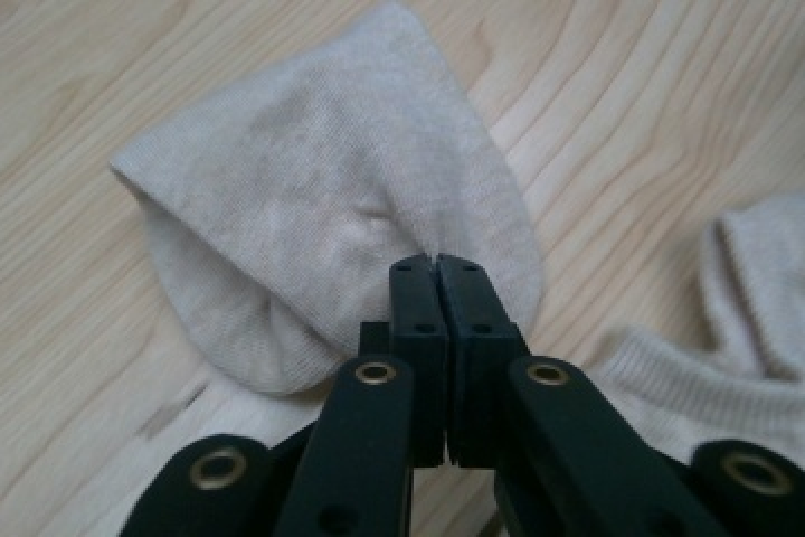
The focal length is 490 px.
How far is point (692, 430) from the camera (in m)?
0.090
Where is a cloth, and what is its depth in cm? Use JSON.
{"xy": [327, 173], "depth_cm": 10.2}
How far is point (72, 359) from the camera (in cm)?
12.2
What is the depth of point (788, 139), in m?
0.129
